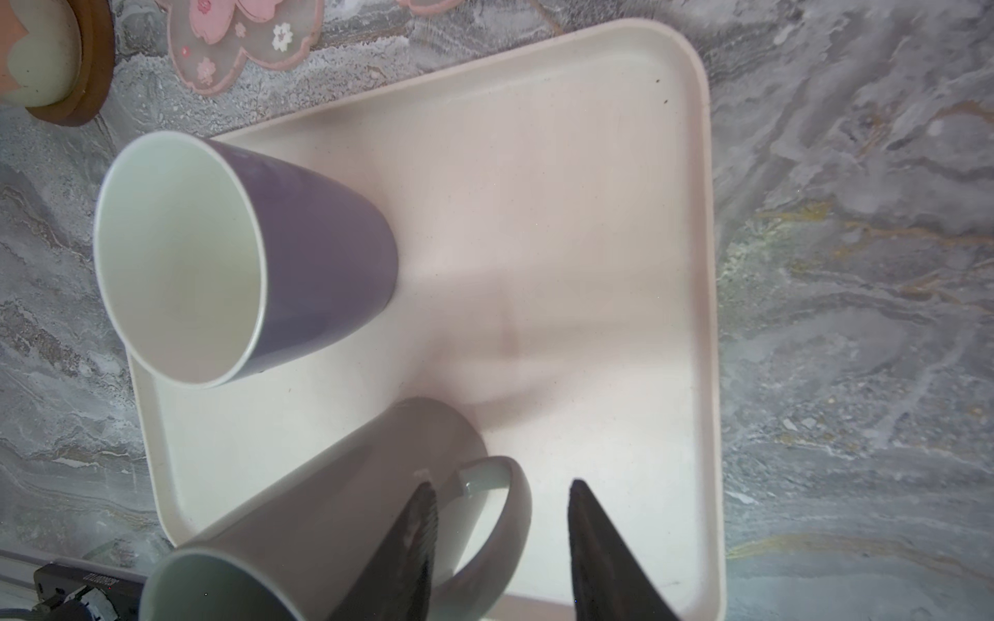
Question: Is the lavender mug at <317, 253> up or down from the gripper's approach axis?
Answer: up

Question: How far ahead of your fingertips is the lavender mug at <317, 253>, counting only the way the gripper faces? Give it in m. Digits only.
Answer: 0.066

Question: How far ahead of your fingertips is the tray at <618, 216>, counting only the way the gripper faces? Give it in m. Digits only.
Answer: 0.098

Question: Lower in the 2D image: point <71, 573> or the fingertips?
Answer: point <71, 573>

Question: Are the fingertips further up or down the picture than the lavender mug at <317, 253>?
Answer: down

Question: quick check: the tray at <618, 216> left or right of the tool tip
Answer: right

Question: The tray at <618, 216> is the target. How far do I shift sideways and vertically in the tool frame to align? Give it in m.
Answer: 0.057 right and 0.048 up

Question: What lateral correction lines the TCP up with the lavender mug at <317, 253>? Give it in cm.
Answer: 6.8 left

